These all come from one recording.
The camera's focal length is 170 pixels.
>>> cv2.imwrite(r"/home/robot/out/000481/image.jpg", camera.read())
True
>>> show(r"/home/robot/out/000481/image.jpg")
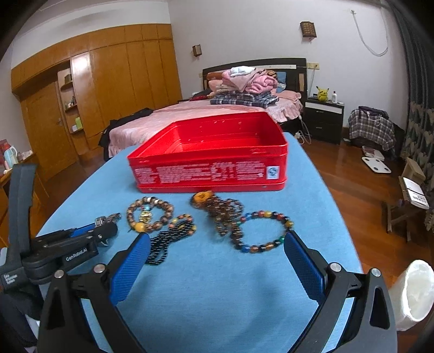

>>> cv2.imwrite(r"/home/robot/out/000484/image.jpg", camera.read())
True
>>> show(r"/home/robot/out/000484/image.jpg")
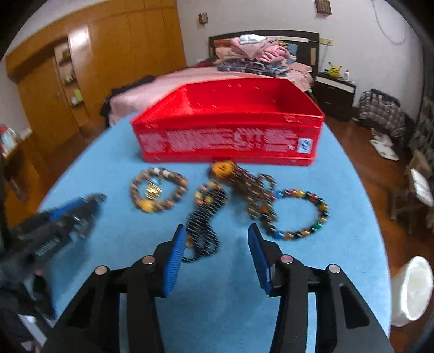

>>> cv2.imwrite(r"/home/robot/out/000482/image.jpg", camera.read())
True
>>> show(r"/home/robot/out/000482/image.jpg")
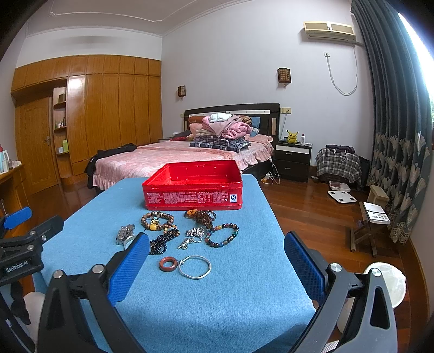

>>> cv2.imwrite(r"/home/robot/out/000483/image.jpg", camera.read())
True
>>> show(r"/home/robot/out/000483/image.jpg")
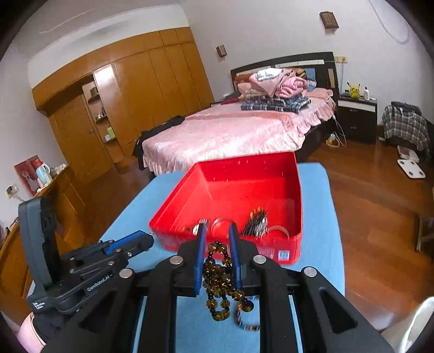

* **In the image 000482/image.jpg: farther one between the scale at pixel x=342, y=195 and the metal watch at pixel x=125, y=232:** the scale
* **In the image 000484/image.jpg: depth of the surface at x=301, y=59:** 5 ft
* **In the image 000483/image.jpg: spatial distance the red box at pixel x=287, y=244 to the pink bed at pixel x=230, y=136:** 3 ft
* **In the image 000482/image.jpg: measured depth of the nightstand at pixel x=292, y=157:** 6 ft
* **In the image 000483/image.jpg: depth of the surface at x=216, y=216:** 1 ft
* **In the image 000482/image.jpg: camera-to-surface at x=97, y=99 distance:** 7 ft
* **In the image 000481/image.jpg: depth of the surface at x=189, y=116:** 4 ft
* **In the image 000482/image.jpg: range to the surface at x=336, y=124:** 6 ft
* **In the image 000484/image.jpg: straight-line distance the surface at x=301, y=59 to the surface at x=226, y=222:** 8 ft
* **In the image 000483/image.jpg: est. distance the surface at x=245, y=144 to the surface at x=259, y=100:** 2 ft
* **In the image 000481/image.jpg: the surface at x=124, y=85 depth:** 8 ft
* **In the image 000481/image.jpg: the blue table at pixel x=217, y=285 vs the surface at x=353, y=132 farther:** the surface at x=353, y=132
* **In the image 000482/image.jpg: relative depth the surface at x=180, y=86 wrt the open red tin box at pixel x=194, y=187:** 9 ft
